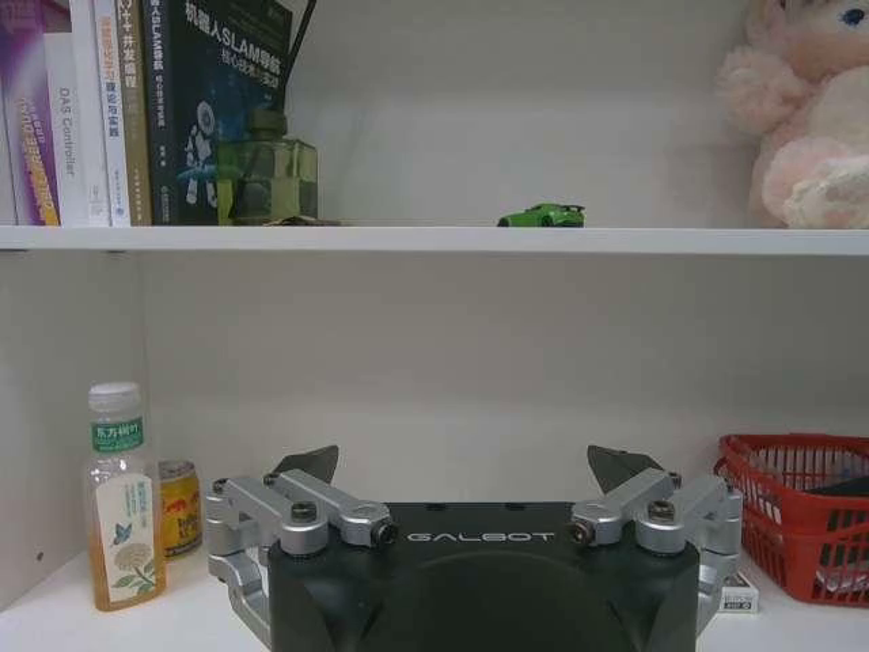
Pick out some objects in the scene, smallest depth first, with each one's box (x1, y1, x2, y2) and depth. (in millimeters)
green toy car: [498, 204, 585, 228], 459 mm
book: [115, 0, 152, 227], 460 mm
book: [90, 0, 132, 227], 466 mm
book: [43, 31, 90, 227], 468 mm
book: [0, 0, 60, 225], 472 mm
book: [71, 0, 110, 227], 473 mm
plastic tea bottle: [84, 383, 166, 611], 476 mm
book: [0, 82, 16, 225], 484 mm
red plastic basket: [717, 435, 869, 609], 490 mm
small white box: [720, 573, 759, 614], 493 mm
pink plush toy: [718, 0, 869, 228], 504 mm
book: [143, 0, 292, 225], 508 mm
green glass bottle: [217, 109, 319, 225], 523 mm
yellow can: [159, 460, 202, 560], 570 mm

